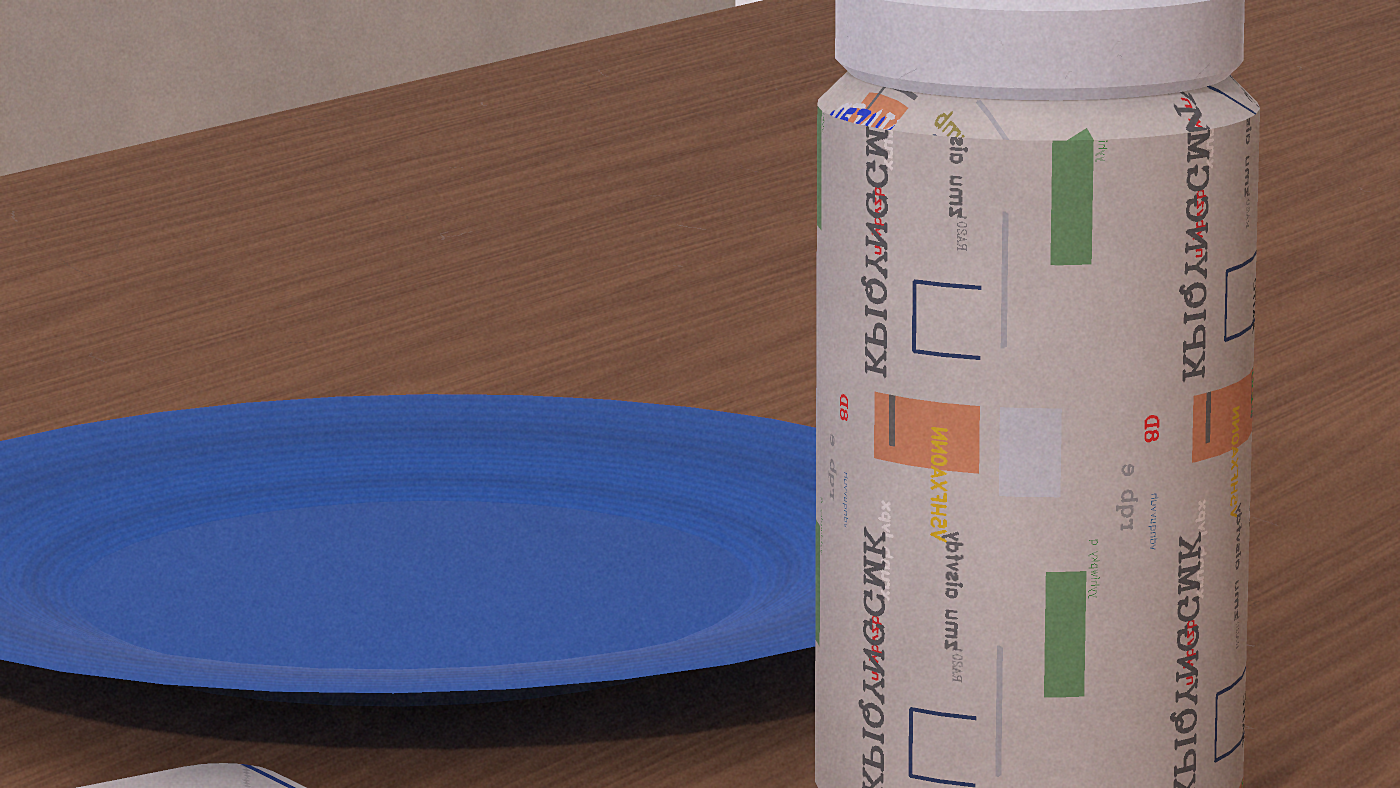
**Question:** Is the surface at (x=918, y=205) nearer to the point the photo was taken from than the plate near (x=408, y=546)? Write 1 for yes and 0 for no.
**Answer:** 1

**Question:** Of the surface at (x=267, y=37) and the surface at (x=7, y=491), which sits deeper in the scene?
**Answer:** It would be the surface at (x=267, y=37).

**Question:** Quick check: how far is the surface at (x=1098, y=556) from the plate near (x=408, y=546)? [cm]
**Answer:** The distance is about 20.9 cm.

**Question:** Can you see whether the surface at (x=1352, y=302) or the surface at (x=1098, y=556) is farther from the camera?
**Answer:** Probably the surface at (x=1352, y=302).

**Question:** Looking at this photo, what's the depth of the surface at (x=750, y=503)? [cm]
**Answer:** Approximately 85.4 cm.

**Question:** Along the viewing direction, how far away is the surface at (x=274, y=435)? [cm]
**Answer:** It's roughly 89.3 cm from the lens.

